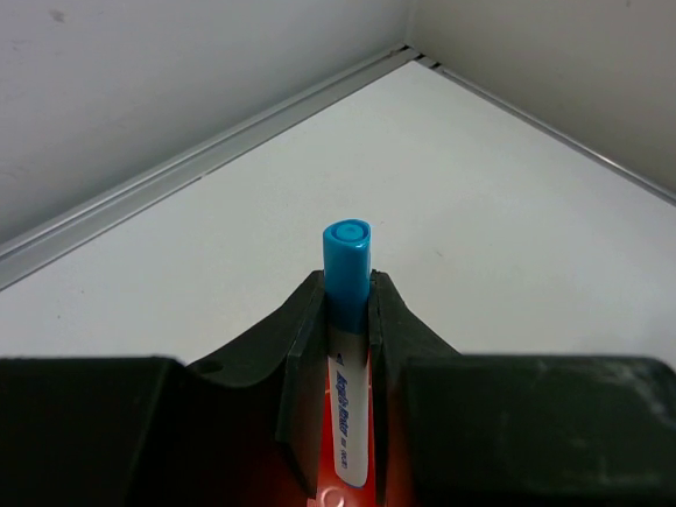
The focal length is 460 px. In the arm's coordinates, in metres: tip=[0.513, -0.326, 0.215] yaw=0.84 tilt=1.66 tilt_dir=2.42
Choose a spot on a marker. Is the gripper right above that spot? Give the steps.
Marker: at (345, 238)
Where the gripper would land: (316, 475)
Gap right in the image ≈ -0.003 m
Gap up in the image ≈ -0.013 m, after correcting for the viewing angle (in raw pixels, the point is above the landing spot)
Image right, in the arm's axes = (cos(yaw), sin(yaw)) = (cos(0.84), sin(0.84)) = (0.667, 0.745)
Image up, in the arm's axes = (-sin(yaw), cos(yaw)) = (-0.745, 0.667)
Move = gap right * image right + gap up * image up = -0.003 * (0.667, 0.745) + (-0.013) * (-0.745, 0.667) = (0.008, -0.011) m
Goal = tip + move = (0.513, -0.326) + (0.008, -0.011) = (0.521, -0.337) m
Length of the move = sqrt(0.008^2 + (-0.011)^2) = 0.014 m
Lined up (within 0.02 m)? 0.014 < 0.02, so yes
